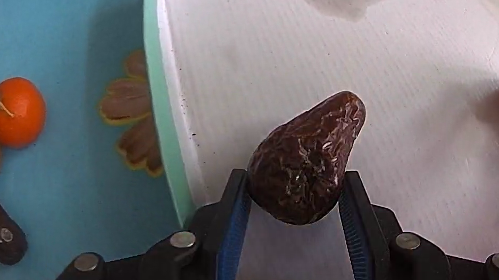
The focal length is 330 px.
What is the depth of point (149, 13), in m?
0.137
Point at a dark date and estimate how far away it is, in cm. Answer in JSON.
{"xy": [295, 170], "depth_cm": 10.4}
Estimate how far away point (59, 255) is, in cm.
10.3
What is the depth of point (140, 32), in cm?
16.9
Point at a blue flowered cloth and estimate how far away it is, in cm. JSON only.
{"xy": [50, 10], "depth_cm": 16.8}
